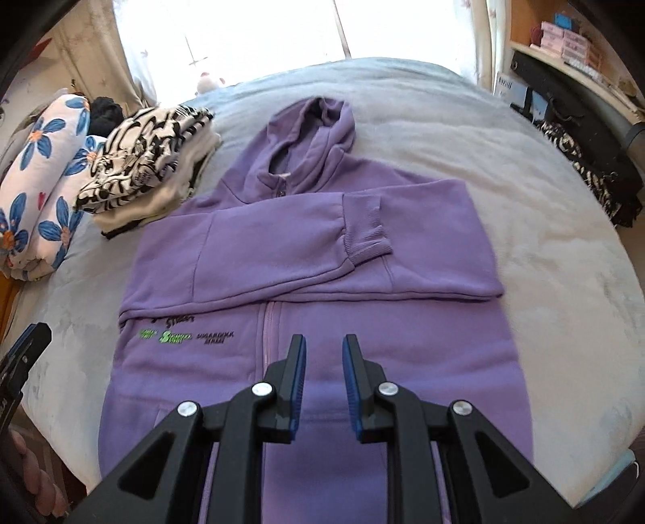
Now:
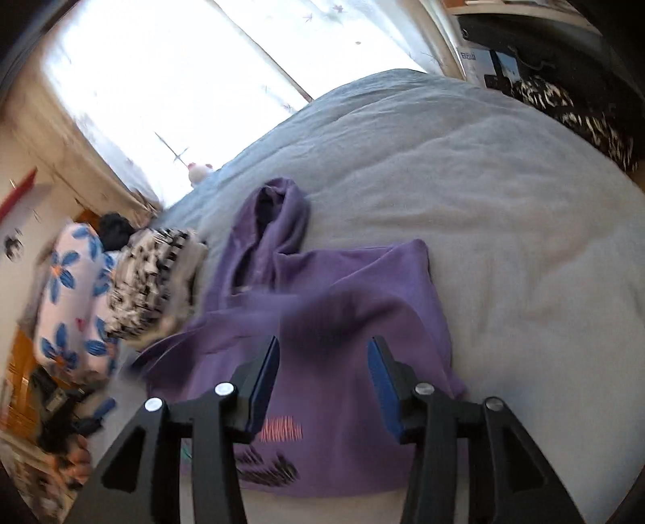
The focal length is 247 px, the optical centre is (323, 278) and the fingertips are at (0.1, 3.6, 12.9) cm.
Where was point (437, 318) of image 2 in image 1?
[483, 236]
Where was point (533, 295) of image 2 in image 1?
[541, 249]
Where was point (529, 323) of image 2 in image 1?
[540, 265]
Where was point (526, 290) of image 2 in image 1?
[537, 245]
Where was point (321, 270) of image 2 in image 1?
[374, 176]
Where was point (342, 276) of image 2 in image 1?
[396, 184]
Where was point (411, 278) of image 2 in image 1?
[463, 202]
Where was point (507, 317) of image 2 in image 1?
[524, 255]
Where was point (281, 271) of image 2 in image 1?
[335, 164]
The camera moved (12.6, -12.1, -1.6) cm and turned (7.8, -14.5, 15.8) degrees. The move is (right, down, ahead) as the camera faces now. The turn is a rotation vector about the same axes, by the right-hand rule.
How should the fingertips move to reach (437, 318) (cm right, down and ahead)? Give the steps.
In image 1: (483, 236)
Lens distortion: too large to triangulate
Estimated depth ≈ 22.2 cm
Right of the camera ≈ 11.3 cm
Down from the camera ≈ 4.0 cm
Offset = (right, down, depth) − fingertips = (11.3, 4.0, 22.2) − (0.1, 3.6, 12.9) = (11.2, 0.4, 9.3) cm
Between the fingers? no
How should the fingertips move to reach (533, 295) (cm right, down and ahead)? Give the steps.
In image 1: (541, 249)
Lens distortion: too large to triangulate
Estimated depth ≈ 18.8 cm
Right of the camera ≈ 21.9 cm
Down from the camera ≈ 1.8 cm
Offset = (right, down, depth) − fingertips = (21.9, 1.8, 18.8) − (0.1, 3.6, 12.9) = (21.8, -1.8, 5.9) cm
Between the fingers? no
